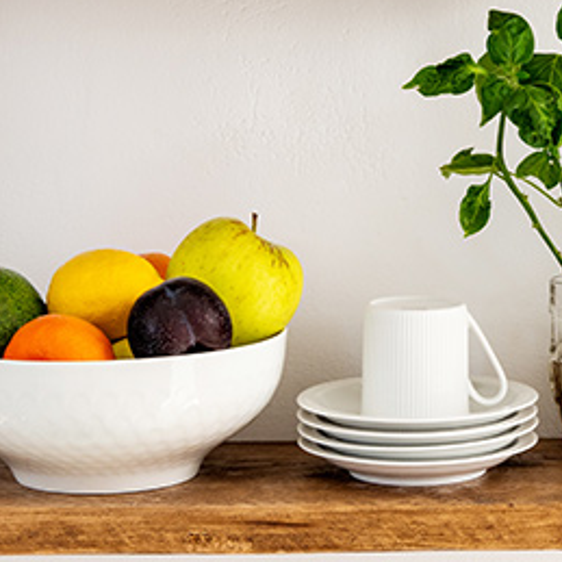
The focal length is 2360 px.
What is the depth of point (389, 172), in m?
1.48
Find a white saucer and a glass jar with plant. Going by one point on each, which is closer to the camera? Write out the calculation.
White saucer: at (419, 467), depth ≈ 132.2 cm
Glass jar with plant: at (558, 209), depth ≈ 147.4 cm
Compare the depths: 132.2 < 147.4
Closer: white saucer
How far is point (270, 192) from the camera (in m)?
1.48
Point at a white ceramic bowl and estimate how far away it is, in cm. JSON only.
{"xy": [103, 411], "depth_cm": 129.2}
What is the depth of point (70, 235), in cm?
147.7
